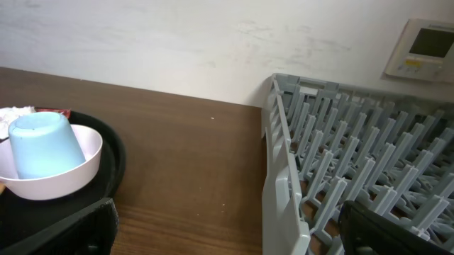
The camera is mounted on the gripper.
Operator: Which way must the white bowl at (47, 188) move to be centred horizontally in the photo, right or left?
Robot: Right.
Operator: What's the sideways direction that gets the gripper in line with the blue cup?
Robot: Left.
